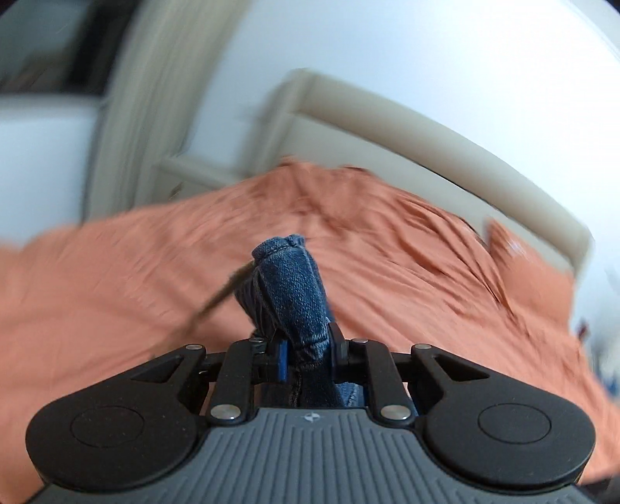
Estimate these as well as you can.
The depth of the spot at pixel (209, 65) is one hundred nineteen centimetres.
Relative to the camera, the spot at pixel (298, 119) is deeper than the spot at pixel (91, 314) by one hundred one centimetres.
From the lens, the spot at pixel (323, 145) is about one hundred twenty-two centimetres away.
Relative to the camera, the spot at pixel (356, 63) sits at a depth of one hundred seventeen centimetres.
